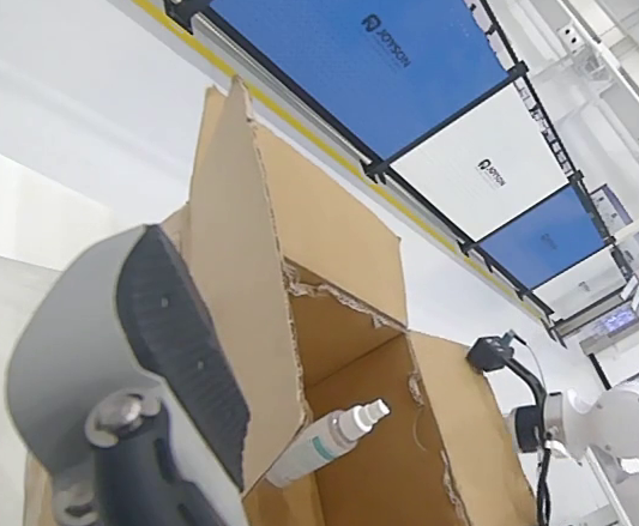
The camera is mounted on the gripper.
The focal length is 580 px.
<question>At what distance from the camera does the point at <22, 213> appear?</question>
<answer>about 54 centimeters</answer>
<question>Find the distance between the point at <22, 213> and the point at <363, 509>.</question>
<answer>about 40 centimeters</answer>
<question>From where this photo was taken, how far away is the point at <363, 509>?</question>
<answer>about 56 centimeters</answer>
